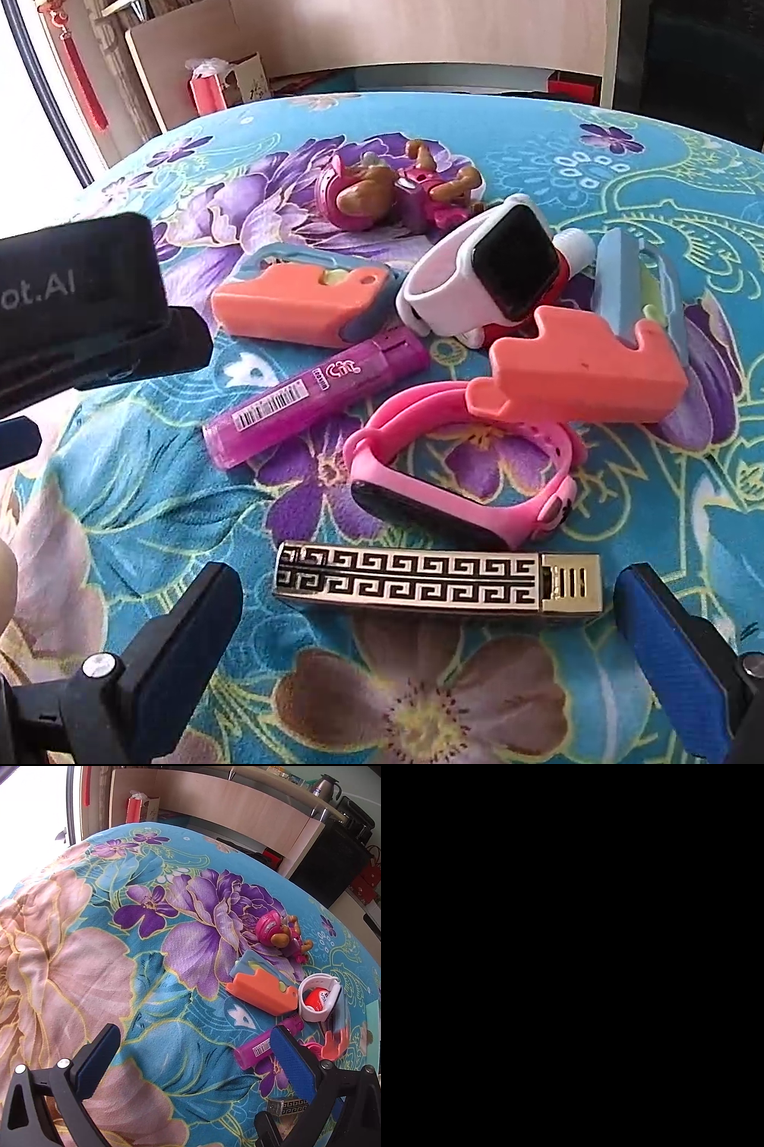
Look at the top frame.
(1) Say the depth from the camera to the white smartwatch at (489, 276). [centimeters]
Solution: Looks like 13.9 centimeters.
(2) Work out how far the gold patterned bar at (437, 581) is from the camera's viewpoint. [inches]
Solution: 4.1 inches or so.
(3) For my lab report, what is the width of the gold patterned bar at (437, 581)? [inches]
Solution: That'd be about 0.6 inches.
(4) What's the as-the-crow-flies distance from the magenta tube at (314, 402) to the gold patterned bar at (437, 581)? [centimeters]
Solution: Just about 7.3 centimeters.
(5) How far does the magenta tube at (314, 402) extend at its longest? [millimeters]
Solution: Looks like 80 millimeters.
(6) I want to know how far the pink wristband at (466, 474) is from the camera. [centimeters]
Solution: Its depth is about 14.0 centimeters.
